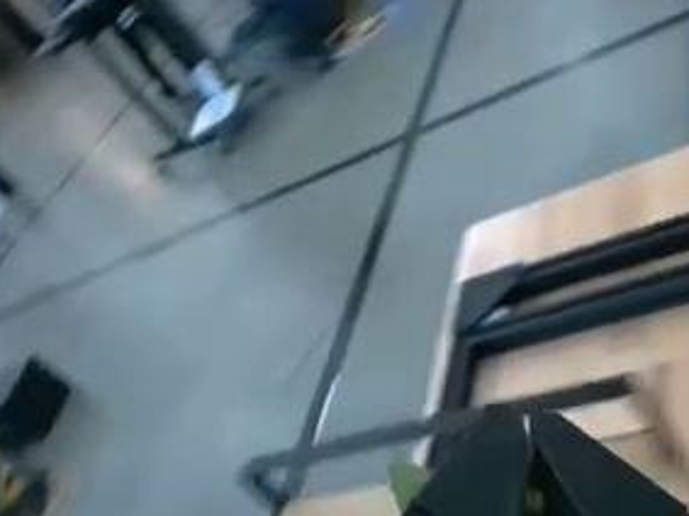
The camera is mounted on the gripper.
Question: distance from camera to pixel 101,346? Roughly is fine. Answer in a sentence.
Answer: The camera's distance to pixel 101,346 comes out to 12 feet.

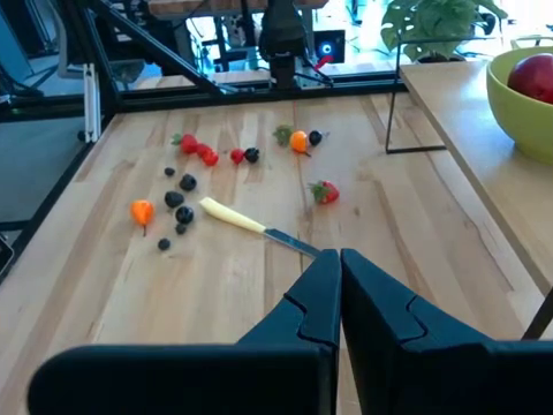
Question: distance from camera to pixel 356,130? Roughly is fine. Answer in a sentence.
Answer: The camera's distance to pixel 356,130 comes out to 2 feet.

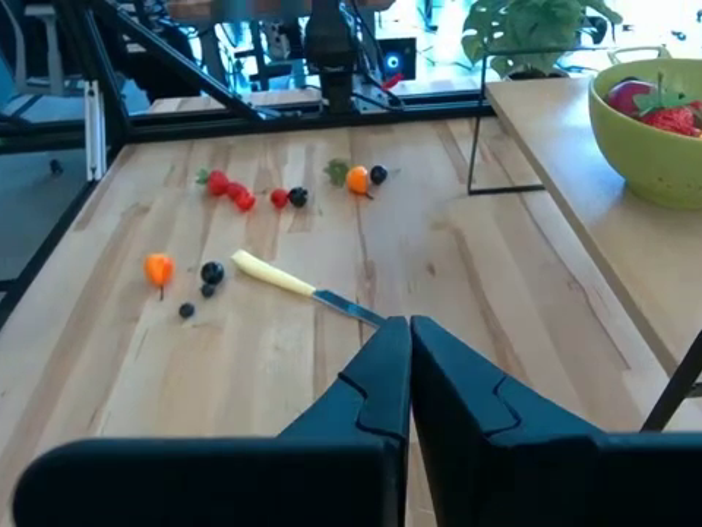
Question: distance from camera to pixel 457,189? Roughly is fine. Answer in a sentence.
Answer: The camera's distance to pixel 457,189 comes out to 2 feet.

